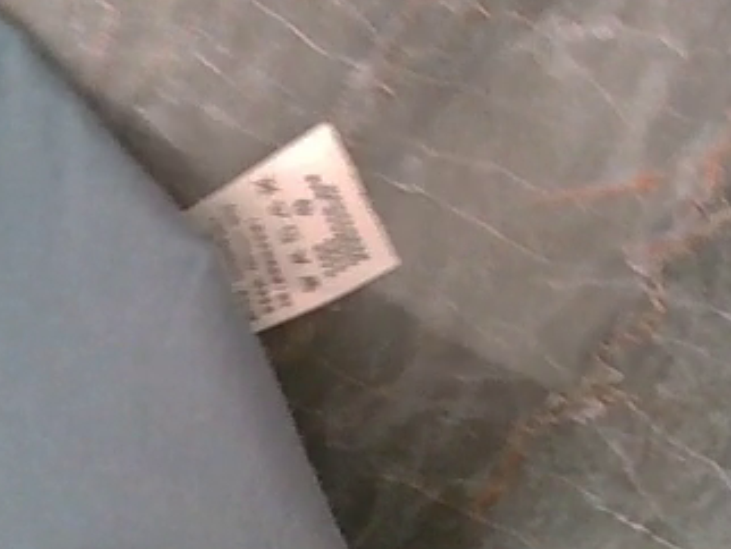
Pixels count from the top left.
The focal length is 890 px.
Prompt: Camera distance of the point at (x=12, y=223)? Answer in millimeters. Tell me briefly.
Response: It's 195 mm away.

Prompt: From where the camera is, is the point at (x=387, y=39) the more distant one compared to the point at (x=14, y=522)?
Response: nope

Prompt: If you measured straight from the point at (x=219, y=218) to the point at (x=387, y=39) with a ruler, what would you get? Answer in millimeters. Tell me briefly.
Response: I get 47 mm.

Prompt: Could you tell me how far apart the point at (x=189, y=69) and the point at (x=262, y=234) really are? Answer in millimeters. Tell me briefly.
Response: My estimate is 36 mm.

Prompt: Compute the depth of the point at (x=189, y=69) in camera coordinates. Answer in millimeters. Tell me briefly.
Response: 178 mm or so.

